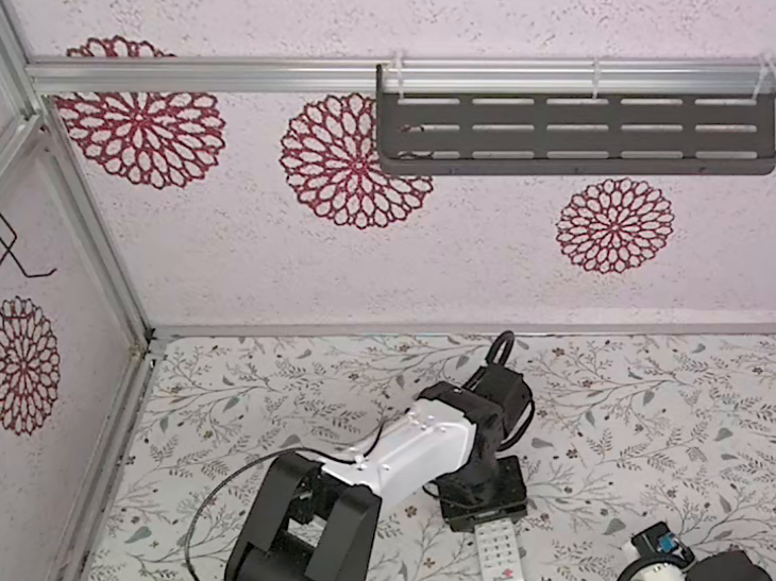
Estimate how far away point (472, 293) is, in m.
1.233
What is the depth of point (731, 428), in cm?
112.2
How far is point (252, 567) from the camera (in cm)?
60.3
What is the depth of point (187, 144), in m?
1.034
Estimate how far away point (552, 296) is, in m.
1.250
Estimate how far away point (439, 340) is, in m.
1.232
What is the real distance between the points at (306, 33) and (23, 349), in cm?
52.0
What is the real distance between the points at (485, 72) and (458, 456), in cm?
48.0
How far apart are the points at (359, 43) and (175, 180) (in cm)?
32.8
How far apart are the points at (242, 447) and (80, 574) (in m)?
0.254
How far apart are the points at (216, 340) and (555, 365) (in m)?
0.527
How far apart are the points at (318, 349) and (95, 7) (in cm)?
51.9
